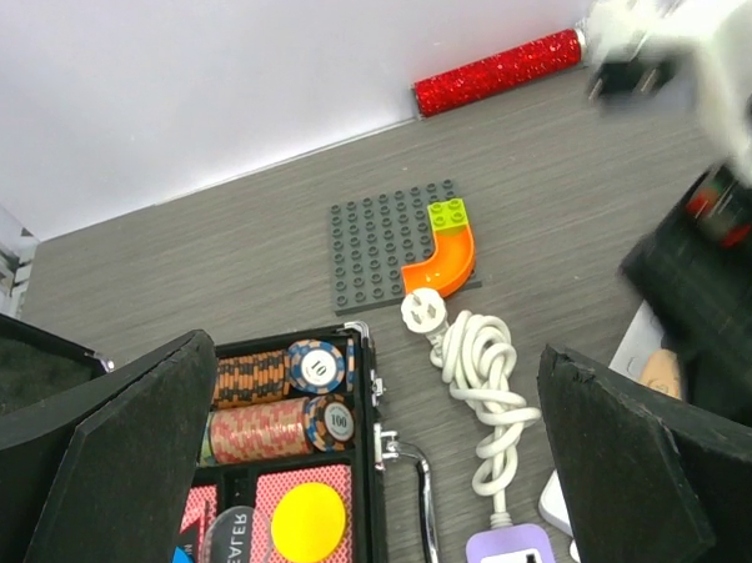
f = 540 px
[request] The white plug at (422, 308): nearer than 0.6 meters to the end effector's fingertips? Answer yes or no.
[reply] yes
